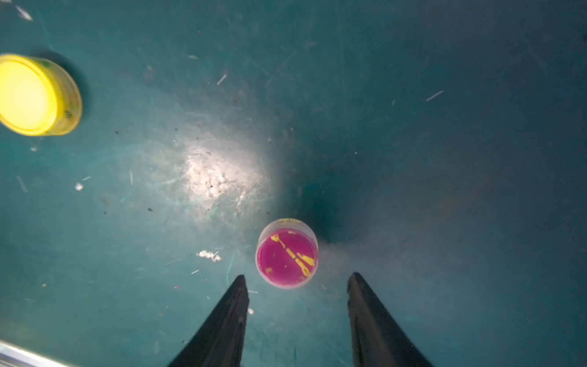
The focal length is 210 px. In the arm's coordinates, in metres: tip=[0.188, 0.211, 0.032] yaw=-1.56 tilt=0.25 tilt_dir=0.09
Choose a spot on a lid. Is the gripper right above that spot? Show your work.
Lid: pixel (288, 251)
Where the gripper would land: (295, 289)
Gap right in the image ≈ -0.004 m
Gap up in the image ≈ 0.018 m
Image right, in the arm's axes = (cos(yaw), sin(yaw)) = (cos(-1.56), sin(-1.56)) = (0.011, -1.000)
Image up, in the arm's axes = (-sin(yaw), cos(yaw)) = (1.000, 0.011)
Move = gap right · image right + gap up · image up = -0.004 · (0.011, -1.000) + 0.018 · (1.000, 0.011) = (0.018, 0.004) m
Target = tip + move = (0.188, 0.211) + (0.018, 0.004) = (0.206, 0.215) m
Length of the move = √(0.018² + 0.004²) = 0.018 m
Lined up (within 0.02 m)? 0.018 < 0.02, so yes
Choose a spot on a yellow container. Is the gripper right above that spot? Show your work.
Yellow container: pixel (52, 90)
Where the gripper would land: (295, 289)
Gap right in the image ≈ -0.112 m
Gap up in the image ≈ 0.082 m
Image right, in the arm's axes = (cos(yaw), sin(yaw)) = (cos(-1.56), sin(-1.56)) = (0.011, -1.000)
Image up, in the arm's axes = (-sin(yaw), cos(yaw)) = (1.000, 0.011)
Move = gap right · image right + gap up · image up = -0.112 · (0.011, -1.000) + 0.082 · (1.000, 0.011) = (0.081, 0.113) m
Target = tip + move = (0.188, 0.211) + (0.081, 0.113) = (0.269, 0.324) m
Length of the move = √(0.081² + 0.113²) = 0.139 m
Lined up (within 0.02 m)? 0.139 ≥ 0.02, so no
